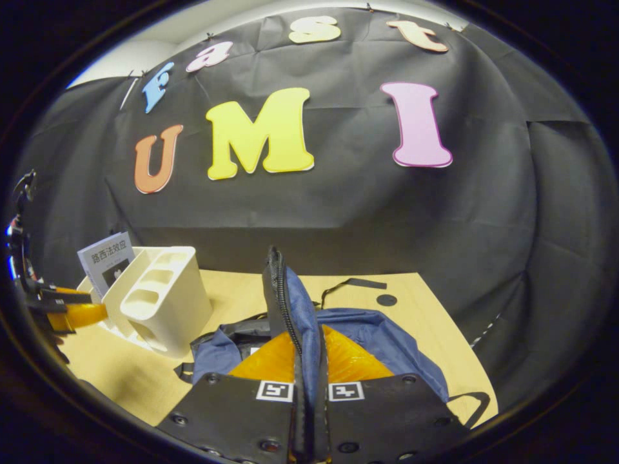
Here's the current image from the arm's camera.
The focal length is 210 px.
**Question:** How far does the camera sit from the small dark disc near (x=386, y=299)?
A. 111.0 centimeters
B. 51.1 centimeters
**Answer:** B. 51.1 centimeters

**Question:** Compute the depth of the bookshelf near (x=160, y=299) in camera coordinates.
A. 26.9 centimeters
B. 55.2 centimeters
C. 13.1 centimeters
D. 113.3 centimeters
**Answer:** A. 26.9 centimeters

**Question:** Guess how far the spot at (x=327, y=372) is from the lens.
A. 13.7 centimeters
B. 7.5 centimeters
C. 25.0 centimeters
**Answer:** B. 7.5 centimeters

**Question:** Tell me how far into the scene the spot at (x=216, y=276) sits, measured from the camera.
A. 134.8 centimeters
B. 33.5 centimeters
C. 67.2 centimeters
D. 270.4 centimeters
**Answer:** C. 67.2 centimeters

